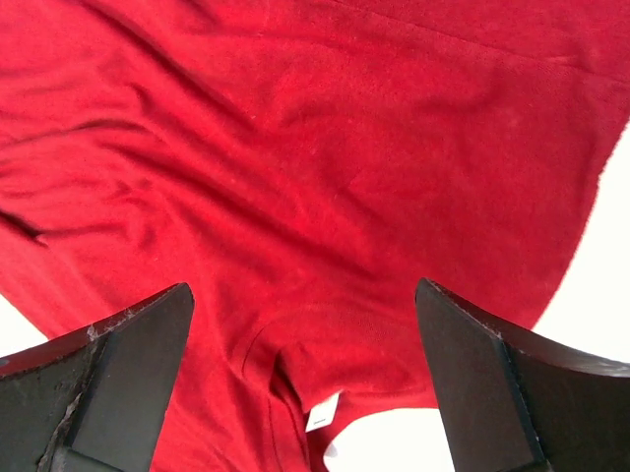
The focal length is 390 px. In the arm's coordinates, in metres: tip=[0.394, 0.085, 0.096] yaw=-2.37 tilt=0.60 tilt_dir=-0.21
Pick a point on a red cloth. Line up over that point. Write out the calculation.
Red cloth: pixel (296, 157)
Where the gripper would land: (351, 230)
Error right in the picture ≈ -0.030 m
Error up in the picture ≈ 0.037 m
Picture right, in the arm's axes = (cos(yaw), sin(yaw)) = (cos(-2.37), sin(-2.37)) = (-0.717, -0.697)
Picture up, in the arm's axes = (-sin(yaw), cos(yaw)) = (0.697, -0.717)
Move = error right × picture right + error up × picture up = -0.030 × (-0.717, -0.697) + 0.037 × (0.697, -0.717) = (0.047, -0.006) m
Goal = tip + move = (0.394, 0.085) + (0.047, -0.006) = (0.441, 0.079) m
Distance to move = √(0.047² + (-0.006)²) = 0.047 m
Lined up to begin with (within 0.02 m)? 0.047 ≥ 0.02, so no
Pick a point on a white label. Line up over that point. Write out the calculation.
White label: pixel (322, 413)
Where the gripper would land: (351, 230)
Error right in the picture ≈ -0.014 m
Error up in the picture ≈ -0.125 m
Picture right, in the arm's axes = (cos(yaw), sin(yaw)) = (cos(-2.37), sin(-2.37)) = (-0.717, -0.697)
Picture up, in the arm's axes = (-sin(yaw), cos(yaw)) = (0.697, -0.717)
Move = error right × picture right + error up × picture up = -0.014 × (-0.717, -0.697) + (-0.125) × (0.697, -0.717) = (-0.077, 0.099) m
Goal = tip + move = (0.394, 0.085) + (-0.077, 0.099) = (0.317, 0.184) m
Distance to move = √((-0.077)² + 0.099²) = 0.125 m
Lined up to begin with (within 0.02 m)? 0.125 ≥ 0.02, so no
